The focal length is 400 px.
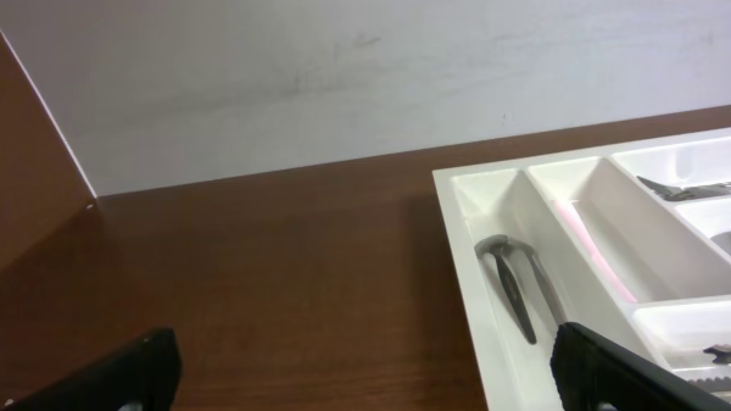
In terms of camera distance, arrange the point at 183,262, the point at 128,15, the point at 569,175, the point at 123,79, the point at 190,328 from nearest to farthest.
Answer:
1. the point at 190,328
2. the point at 569,175
3. the point at 183,262
4. the point at 128,15
5. the point at 123,79

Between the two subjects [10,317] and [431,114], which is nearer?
[10,317]

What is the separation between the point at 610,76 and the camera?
556 millimetres

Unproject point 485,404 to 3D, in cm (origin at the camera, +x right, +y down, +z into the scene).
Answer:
(7.7, 12.7, 25.0)

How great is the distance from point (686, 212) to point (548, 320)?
0.480ft

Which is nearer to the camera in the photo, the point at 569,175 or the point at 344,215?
the point at 569,175

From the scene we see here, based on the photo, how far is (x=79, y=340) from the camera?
0.372m

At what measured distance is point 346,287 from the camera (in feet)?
1.213

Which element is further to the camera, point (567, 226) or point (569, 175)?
point (569, 175)

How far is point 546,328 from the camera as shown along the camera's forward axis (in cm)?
28.8

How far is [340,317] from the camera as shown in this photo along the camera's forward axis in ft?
1.107

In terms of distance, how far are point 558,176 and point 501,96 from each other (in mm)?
213

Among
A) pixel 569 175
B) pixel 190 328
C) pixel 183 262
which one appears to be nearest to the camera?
pixel 190 328

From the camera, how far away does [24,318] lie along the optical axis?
1.371 ft

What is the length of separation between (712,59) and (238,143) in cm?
69.8

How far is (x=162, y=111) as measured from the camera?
614 millimetres

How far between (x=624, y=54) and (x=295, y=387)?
59.2 cm

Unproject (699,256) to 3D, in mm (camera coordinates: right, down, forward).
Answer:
(235, 36, 273)

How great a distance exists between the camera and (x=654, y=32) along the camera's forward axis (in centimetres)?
52.6

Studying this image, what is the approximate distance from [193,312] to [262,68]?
363 millimetres

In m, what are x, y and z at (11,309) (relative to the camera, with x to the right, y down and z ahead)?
(-0.392, 0.115, 0.438)

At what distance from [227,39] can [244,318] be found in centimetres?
40.4

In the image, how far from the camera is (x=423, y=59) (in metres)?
0.561
